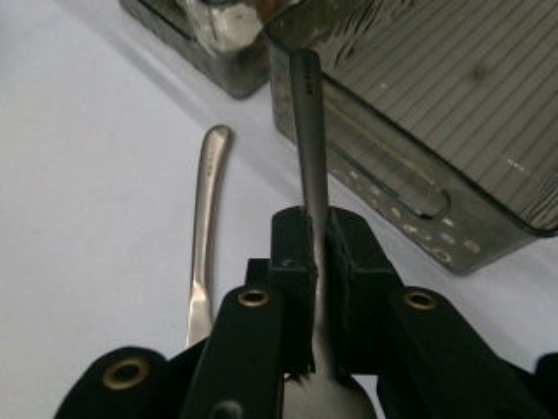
**Question:** What depth does the camera see the point at (x=21, y=100) at?
**Answer:** 273 mm.

**Question:** which one is more distant the knife @ (x=204, y=227) or the point at (x=522, y=20)
**Answer:** The point at (x=522, y=20).

**Question:** Distance between the point at (x=21, y=100) and the knife @ (x=204, y=227) please
**Answer:** 177 mm.

